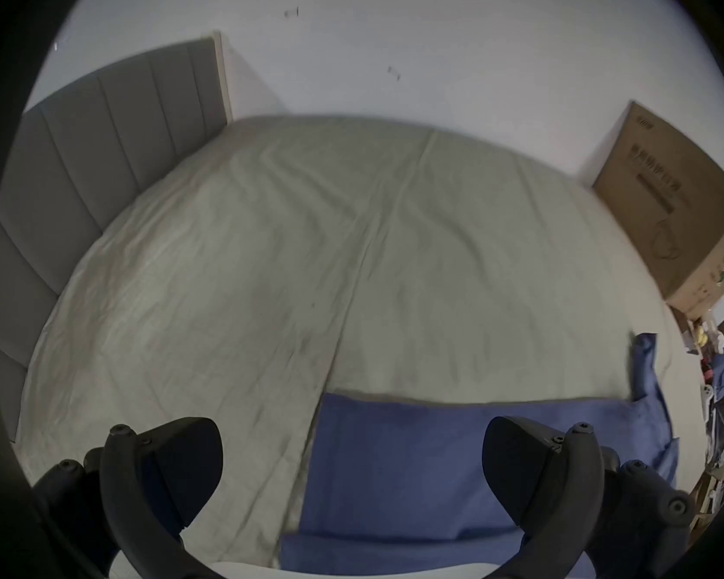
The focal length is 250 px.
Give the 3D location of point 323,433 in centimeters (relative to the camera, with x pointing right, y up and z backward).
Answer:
(-3.2, -12.1, -18.2)

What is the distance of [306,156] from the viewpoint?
1.541 feet

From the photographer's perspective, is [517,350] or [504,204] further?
[504,204]

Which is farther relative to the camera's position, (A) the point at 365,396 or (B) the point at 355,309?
(B) the point at 355,309

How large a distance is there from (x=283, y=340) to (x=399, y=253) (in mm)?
177

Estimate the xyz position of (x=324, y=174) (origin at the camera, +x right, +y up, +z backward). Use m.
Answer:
(-0.068, 0.212, -0.420)

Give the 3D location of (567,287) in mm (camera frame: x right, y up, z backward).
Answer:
(331, 8, -309)

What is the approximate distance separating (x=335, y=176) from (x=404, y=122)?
1.586ft

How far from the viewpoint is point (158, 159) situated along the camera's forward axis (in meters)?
0.430

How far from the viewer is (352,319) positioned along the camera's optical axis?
0.249 m

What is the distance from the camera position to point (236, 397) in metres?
0.191

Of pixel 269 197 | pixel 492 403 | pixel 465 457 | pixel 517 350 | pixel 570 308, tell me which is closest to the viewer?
pixel 465 457

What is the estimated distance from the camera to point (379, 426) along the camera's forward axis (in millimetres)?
189

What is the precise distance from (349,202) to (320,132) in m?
0.360

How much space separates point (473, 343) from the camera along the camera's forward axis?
0.242 metres

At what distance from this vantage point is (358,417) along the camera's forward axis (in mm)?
192

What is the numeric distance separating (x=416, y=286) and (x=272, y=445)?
22.2cm

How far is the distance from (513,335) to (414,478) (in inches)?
7.57

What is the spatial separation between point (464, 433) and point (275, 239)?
1.024 ft

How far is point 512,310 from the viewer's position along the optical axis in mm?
272

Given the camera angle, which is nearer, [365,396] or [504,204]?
[365,396]

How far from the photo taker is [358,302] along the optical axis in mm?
262

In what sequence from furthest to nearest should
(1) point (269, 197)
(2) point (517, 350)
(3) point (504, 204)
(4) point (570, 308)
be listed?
(3) point (504, 204) → (1) point (269, 197) → (4) point (570, 308) → (2) point (517, 350)
